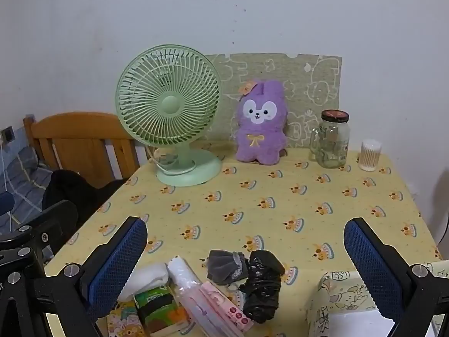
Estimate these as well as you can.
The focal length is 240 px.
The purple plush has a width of 12.1 centimeters.
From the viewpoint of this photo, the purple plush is 60.2 centimeters away.
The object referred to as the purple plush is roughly 22.1 centimeters long.
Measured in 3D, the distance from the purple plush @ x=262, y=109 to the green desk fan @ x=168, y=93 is 26.6 centimeters.
